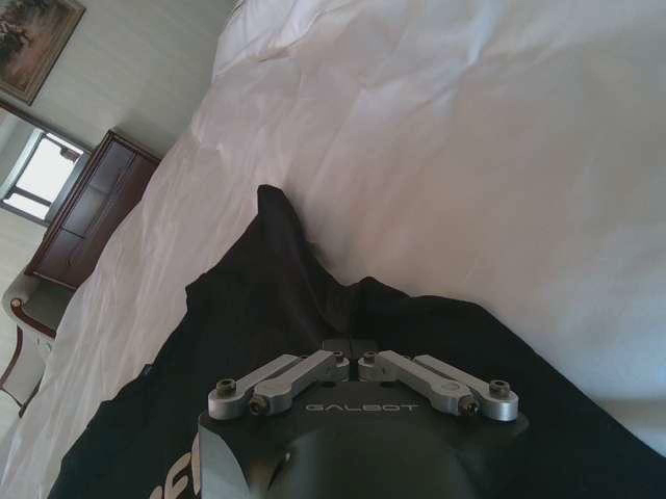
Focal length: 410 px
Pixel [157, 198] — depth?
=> 3.6 feet
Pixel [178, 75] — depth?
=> 10.4 feet
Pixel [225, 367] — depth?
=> 1.1 feet
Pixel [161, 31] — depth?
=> 10.0 feet
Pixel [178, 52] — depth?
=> 10.2 feet
